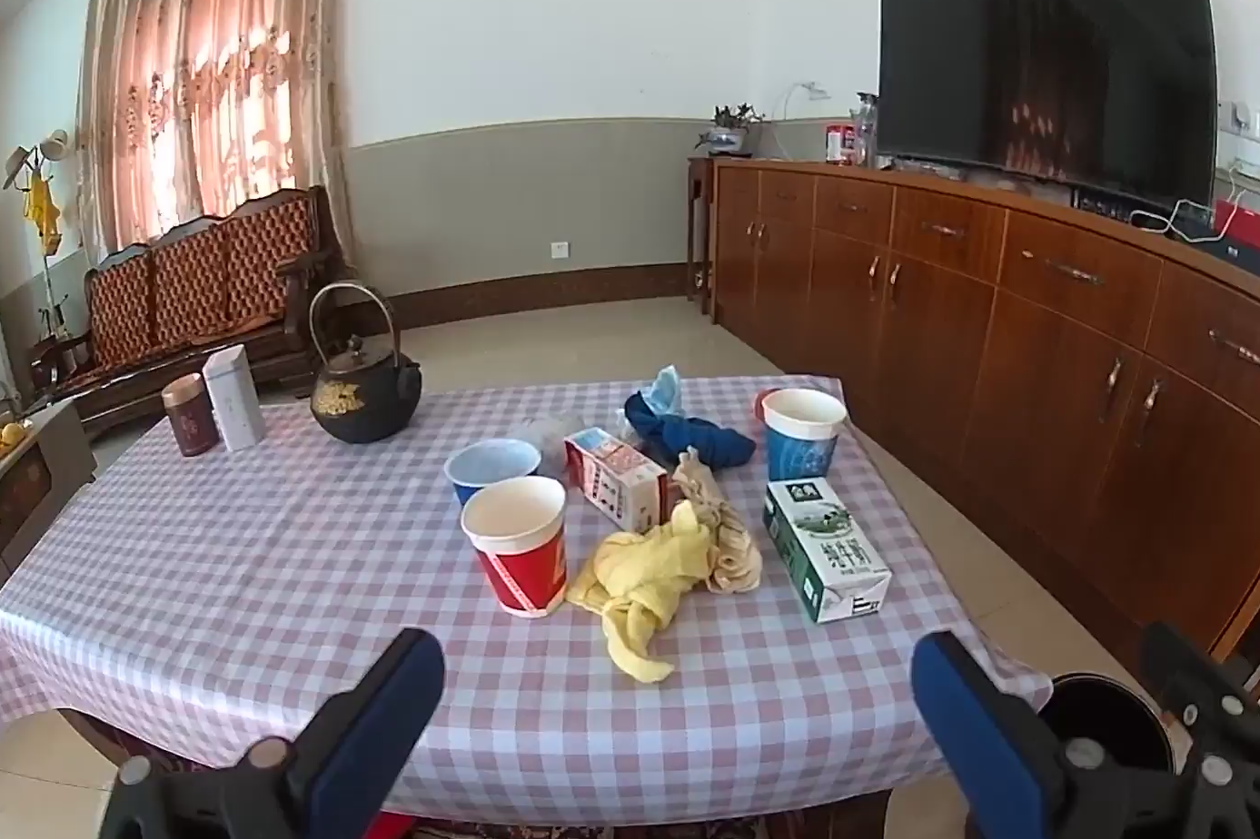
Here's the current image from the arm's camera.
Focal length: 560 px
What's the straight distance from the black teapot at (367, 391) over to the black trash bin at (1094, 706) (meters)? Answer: Looks like 1.001 m.
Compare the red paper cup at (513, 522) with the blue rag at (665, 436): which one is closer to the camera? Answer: The closer one is the red paper cup.
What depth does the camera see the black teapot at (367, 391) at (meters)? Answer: Maybe 0.565 m.
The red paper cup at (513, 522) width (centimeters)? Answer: Looks like 5.9 cm.
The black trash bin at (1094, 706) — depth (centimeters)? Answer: I'd estimate 53.3 cm.
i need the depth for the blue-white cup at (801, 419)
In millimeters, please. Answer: I'd estimate 452 mm.
